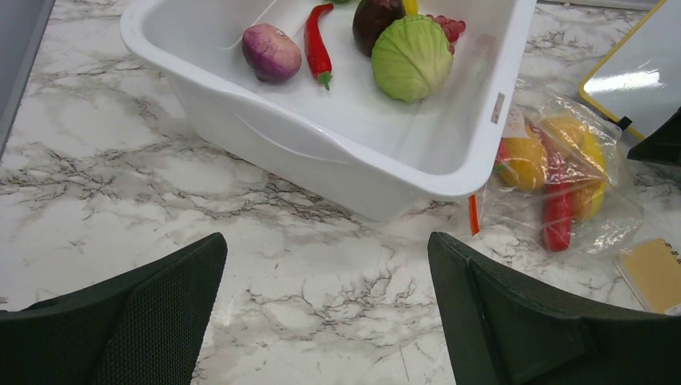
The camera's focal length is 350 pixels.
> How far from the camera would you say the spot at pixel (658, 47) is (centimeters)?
46.0
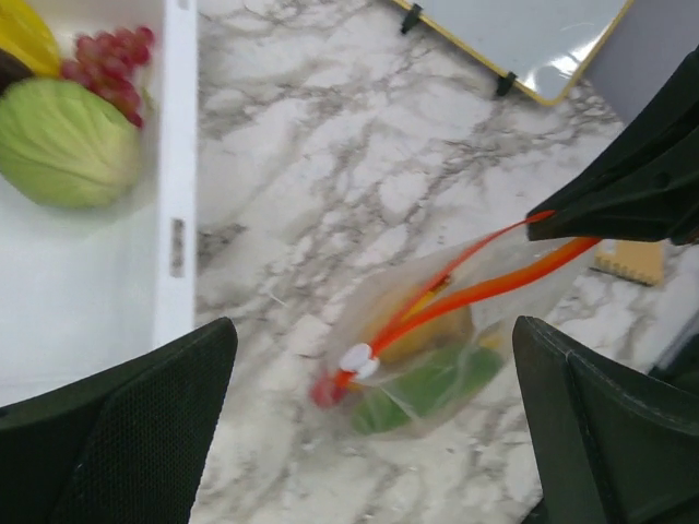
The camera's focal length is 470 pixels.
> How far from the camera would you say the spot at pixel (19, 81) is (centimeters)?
39.5
